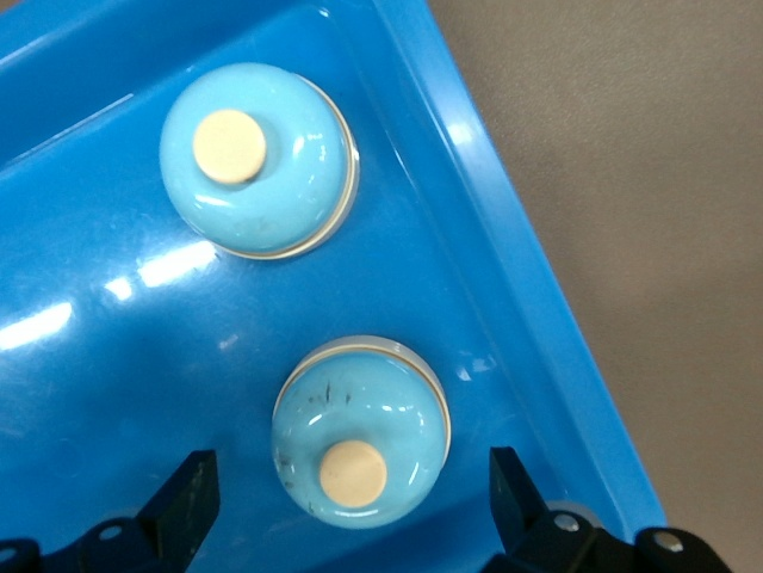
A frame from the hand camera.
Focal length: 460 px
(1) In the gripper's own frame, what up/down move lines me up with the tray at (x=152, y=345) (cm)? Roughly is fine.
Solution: 4 centimeters up
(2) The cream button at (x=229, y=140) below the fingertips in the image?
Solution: No
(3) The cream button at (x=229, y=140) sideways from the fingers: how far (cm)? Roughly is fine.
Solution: 3 centimeters left
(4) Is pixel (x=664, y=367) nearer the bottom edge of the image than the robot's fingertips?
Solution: No
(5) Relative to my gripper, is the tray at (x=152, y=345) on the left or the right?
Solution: Left
